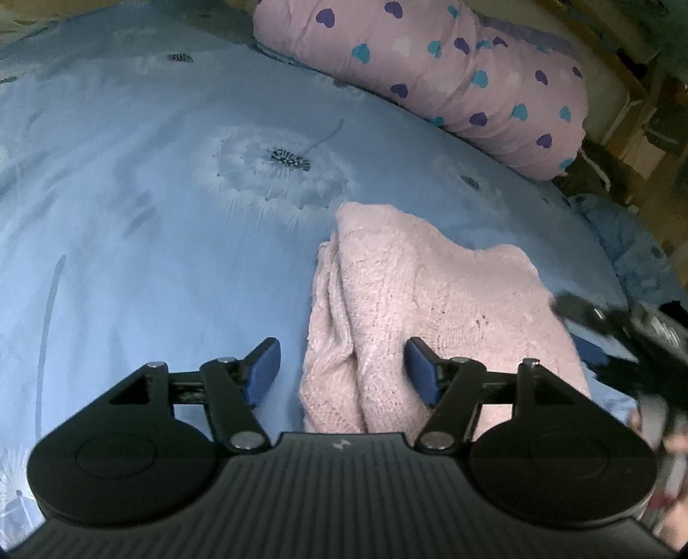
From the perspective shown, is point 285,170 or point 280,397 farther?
point 285,170

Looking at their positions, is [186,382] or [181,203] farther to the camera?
[181,203]

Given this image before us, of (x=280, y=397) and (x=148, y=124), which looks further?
(x=148, y=124)

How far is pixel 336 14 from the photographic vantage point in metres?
0.50

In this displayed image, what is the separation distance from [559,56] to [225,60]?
32.79 inches

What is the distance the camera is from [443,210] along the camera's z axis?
0.40m

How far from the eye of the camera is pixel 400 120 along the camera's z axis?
1.974ft

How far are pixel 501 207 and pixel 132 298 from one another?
0.56 meters

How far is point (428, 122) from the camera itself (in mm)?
677

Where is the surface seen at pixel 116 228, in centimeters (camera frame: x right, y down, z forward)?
(-16.5, -3.0, 19.0)

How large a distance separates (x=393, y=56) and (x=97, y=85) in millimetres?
551

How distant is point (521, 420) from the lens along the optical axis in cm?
6.0

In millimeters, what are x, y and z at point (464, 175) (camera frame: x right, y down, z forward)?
(230, -180, 562)

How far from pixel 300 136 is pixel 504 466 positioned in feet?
1.31

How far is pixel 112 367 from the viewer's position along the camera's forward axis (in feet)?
0.44

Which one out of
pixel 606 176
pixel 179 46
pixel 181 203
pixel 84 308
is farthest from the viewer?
pixel 606 176

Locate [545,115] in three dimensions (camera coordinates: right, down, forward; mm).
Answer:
(471, -362, 579)

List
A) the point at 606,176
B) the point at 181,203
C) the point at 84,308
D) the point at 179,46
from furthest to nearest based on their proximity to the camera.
1. the point at 606,176
2. the point at 179,46
3. the point at 181,203
4. the point at 84,308

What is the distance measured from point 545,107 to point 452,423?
79.0 centimetres

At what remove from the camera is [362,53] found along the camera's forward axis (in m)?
0.56

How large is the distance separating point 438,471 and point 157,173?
290 millimetres

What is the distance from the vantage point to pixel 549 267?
17.17 inches

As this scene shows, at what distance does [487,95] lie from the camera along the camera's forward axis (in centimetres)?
57.9
